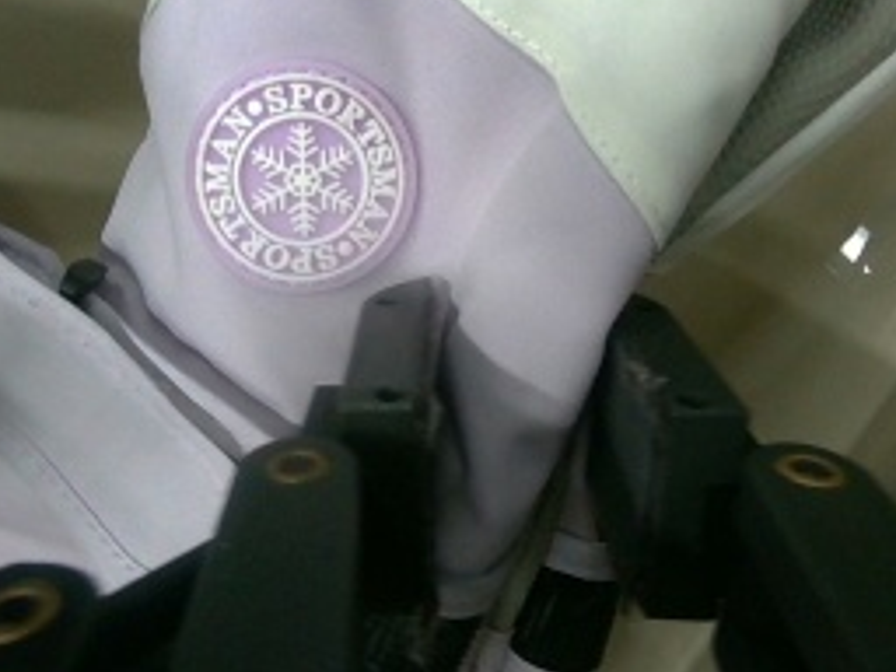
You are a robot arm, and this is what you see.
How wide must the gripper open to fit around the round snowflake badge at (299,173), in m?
0.025 m
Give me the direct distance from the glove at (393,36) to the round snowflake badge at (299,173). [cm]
1.9 cm
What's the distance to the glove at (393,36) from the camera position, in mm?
85 mm
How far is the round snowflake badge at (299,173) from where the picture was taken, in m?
0.088 m
